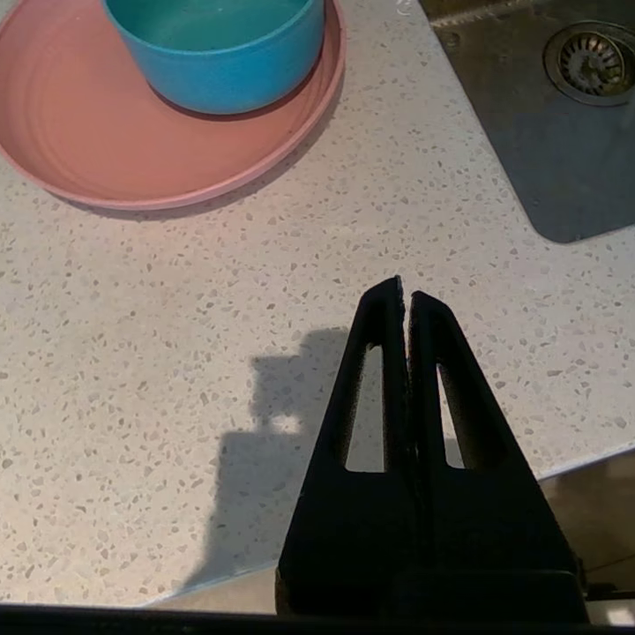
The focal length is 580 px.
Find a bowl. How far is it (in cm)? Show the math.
Position in the image: (223, 51)
Edges: (131, 57), (317, 57)
Size in the image = 317 - 131 = 186 px
Actual size: about 9.6 cm
Distance from the camera = focal length * actual size / size in the image = 580 * 9.6 / 186 = 29.9 cm
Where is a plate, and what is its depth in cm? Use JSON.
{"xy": [125, 153], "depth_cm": 31.7}
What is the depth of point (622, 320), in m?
0.27
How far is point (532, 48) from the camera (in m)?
0.34
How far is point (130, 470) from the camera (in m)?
0.26
